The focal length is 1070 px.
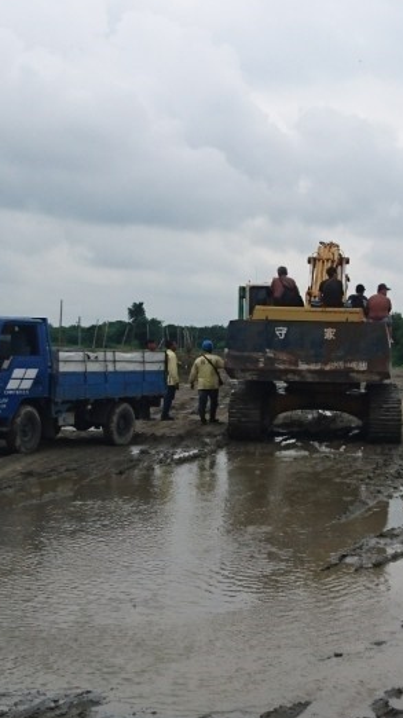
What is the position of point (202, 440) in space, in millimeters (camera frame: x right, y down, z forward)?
(36, 1341, 17480)

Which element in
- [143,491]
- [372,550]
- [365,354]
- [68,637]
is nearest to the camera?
[68,637]

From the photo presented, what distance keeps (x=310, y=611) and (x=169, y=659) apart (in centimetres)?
135

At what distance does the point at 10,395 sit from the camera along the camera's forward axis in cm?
1509

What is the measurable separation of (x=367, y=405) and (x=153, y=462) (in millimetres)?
3633

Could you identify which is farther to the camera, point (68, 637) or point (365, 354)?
point (365, 354)

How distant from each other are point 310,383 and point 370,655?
33.6 feet

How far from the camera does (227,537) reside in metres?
9.50

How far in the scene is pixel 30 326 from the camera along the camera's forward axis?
15.5 metres

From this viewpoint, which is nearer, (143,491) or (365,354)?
(143,491)

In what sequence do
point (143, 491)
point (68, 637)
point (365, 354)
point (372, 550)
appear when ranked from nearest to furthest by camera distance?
point (68, 637)
point (372, 550)
point (143, 491)
point (365, 354)

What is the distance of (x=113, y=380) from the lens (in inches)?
686

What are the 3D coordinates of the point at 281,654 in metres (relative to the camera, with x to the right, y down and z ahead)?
(0.45, 1.66, 5.98)

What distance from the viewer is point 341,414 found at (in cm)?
2124

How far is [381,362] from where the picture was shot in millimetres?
15648

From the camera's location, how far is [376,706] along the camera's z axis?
16.7 feet

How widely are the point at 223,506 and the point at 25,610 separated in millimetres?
4455

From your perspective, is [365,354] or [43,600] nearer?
[43,600]

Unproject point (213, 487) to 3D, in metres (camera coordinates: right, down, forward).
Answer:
(0.15, 1.51, 12.57)

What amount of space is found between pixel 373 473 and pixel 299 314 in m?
3.45

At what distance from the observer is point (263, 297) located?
18113mm

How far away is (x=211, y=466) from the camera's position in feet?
47.3

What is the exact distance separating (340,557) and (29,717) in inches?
161
